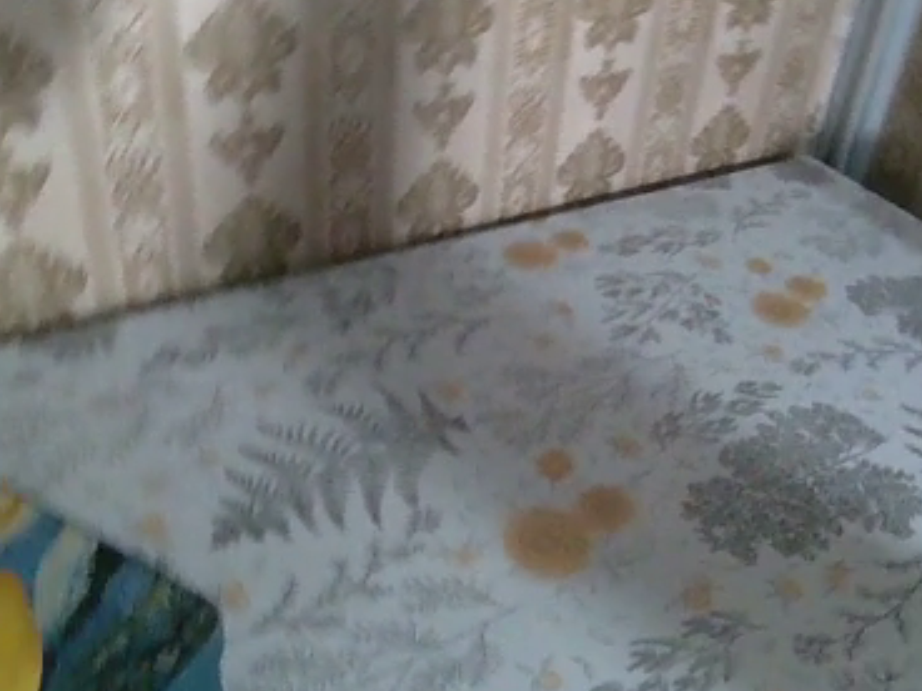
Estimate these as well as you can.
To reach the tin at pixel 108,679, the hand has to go left.
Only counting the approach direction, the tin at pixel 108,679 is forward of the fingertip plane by 16 centimeters.
